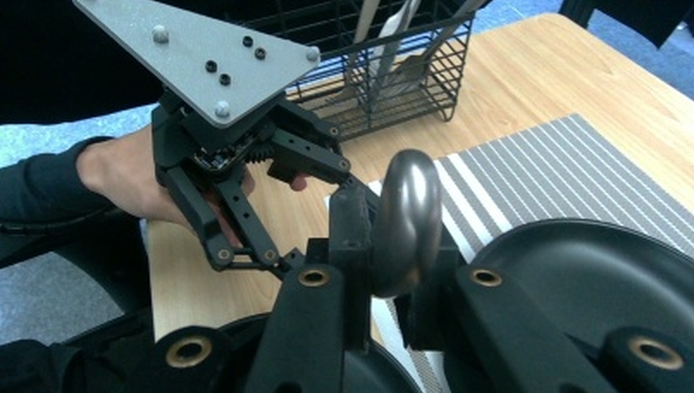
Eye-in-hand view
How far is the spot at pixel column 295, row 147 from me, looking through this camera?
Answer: That's 218 mm.
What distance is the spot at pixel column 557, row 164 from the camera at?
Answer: Maybe 381 mm.
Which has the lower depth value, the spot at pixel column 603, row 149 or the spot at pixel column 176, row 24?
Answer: Pretty sure it's the spot at pixel column 176, row 24.
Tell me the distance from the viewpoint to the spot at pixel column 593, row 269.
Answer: About 305 mm.
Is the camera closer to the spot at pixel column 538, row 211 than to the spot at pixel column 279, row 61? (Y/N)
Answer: N
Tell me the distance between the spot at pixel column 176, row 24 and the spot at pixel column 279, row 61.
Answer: 46 mm
